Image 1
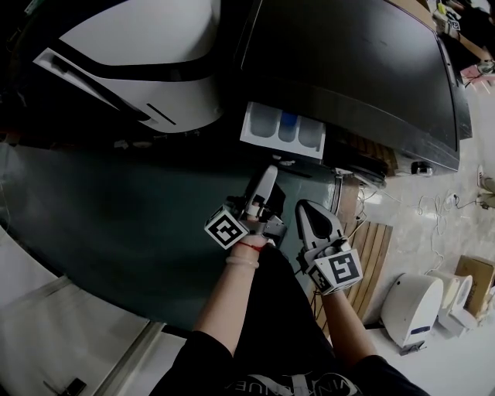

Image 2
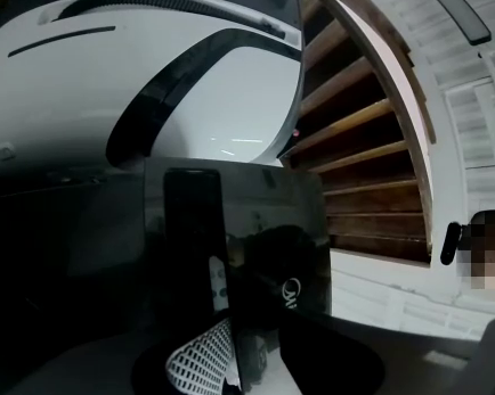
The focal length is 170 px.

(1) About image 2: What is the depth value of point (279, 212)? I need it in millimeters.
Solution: roughly 120 millimetres
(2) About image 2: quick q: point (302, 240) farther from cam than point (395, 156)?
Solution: no
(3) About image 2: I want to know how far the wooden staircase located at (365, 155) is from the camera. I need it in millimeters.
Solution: roughly 1158 millimetres
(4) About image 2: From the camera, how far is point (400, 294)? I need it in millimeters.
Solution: roughly 1086 millimetres
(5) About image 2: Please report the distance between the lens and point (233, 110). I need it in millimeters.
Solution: roughly 377 millimetres
